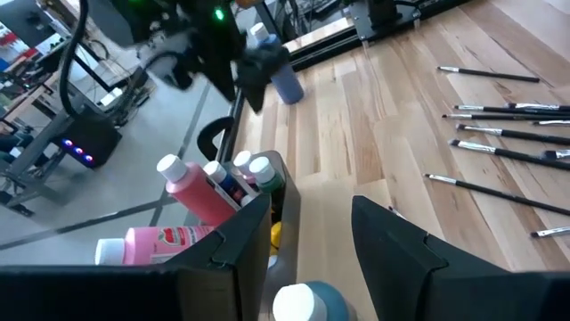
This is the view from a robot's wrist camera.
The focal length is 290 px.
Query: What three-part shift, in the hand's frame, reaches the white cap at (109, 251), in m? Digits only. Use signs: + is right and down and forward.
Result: (-0.188, 0.126, 0.143)
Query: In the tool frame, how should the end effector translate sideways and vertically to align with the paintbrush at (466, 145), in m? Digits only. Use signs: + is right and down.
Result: (0.218, 0.049)
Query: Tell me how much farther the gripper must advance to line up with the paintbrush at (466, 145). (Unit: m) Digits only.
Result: 0.256
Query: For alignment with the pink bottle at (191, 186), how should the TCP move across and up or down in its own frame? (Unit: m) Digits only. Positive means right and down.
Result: (-0.125, 0.088)
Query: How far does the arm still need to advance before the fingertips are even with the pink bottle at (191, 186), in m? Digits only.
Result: 0.215
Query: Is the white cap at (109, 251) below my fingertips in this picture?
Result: yes
